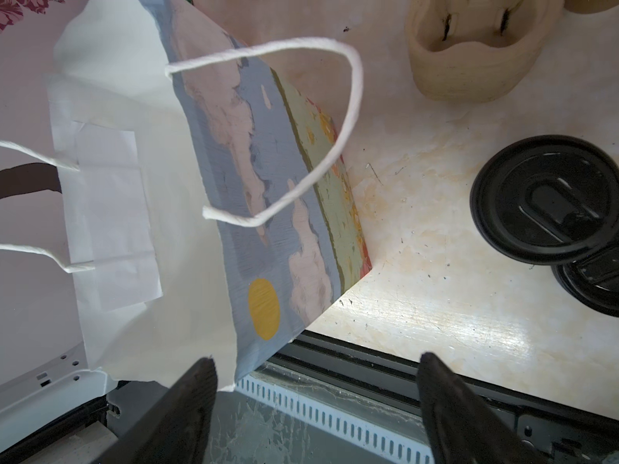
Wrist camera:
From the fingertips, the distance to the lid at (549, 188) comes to 195 millimetres.
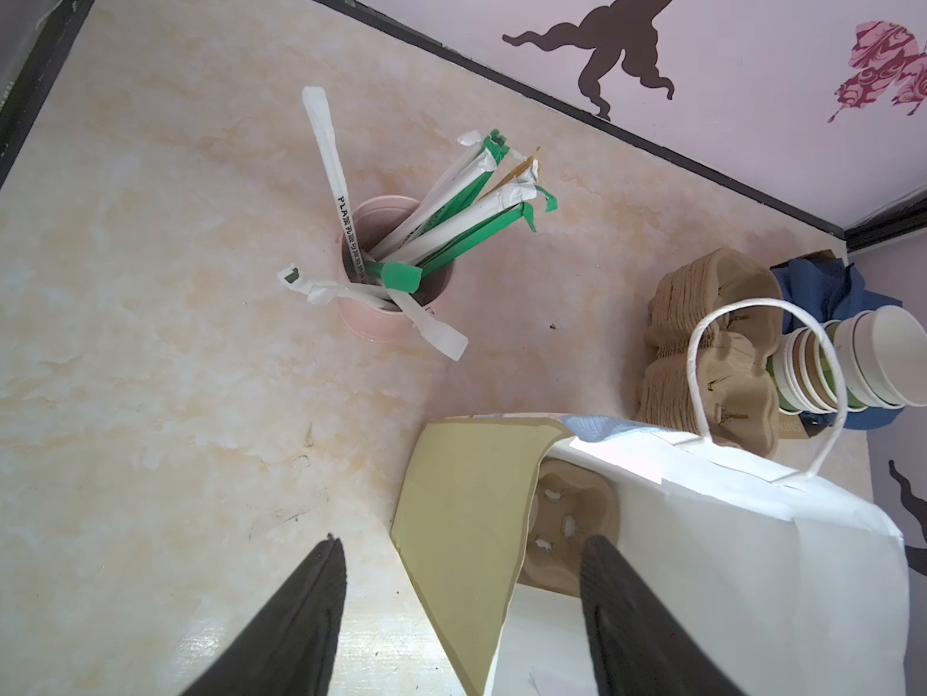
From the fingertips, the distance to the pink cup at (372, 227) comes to 296 millimetres.
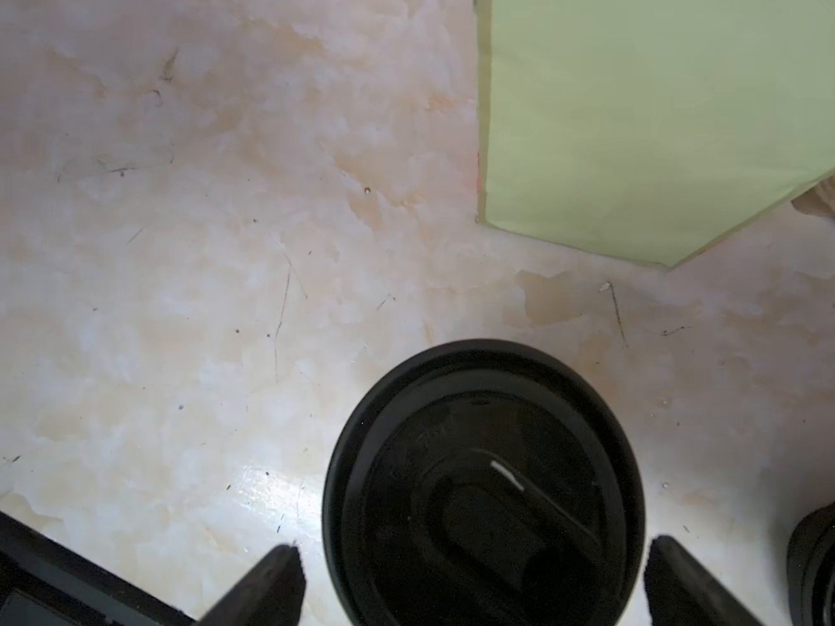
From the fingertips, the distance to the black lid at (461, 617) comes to 21 millimetres.
